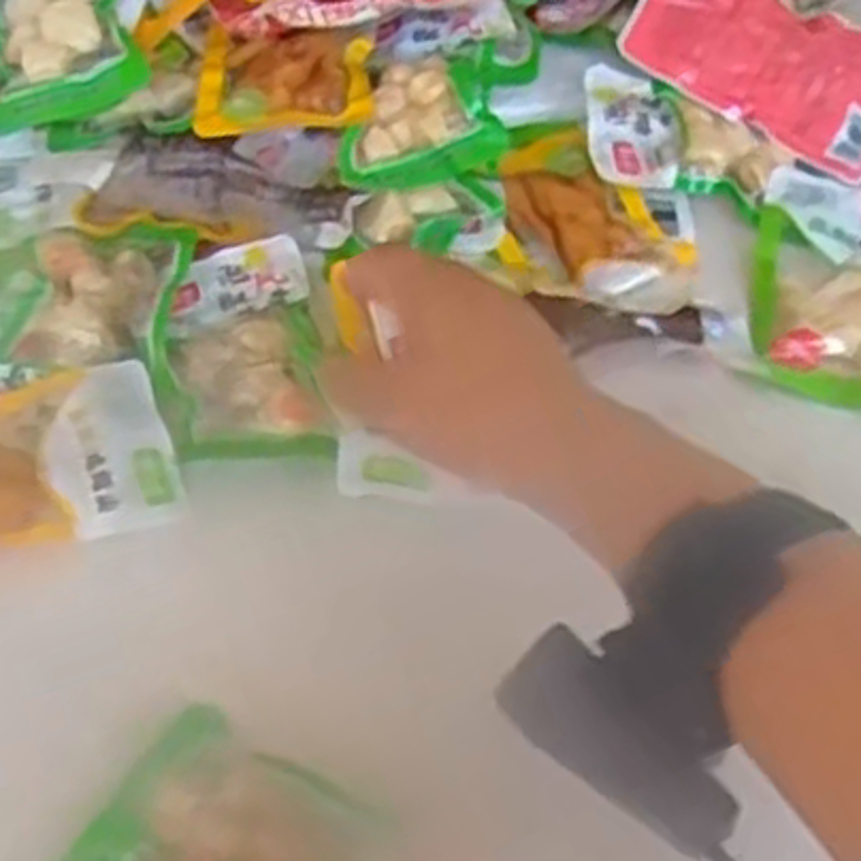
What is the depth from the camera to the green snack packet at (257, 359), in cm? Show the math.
Edge pixels: (247, 242), (245, 456)
Physical size across the line of sight ≈ 9.2 cm
Size in pixels = √((247 - 245)² + (456 - 242)²) = 214 px
Focal length ≈ 1340 px
Distance = focal length · physical size / size in pixels = 1340 · 9.2 / 214 = 57.6 cm
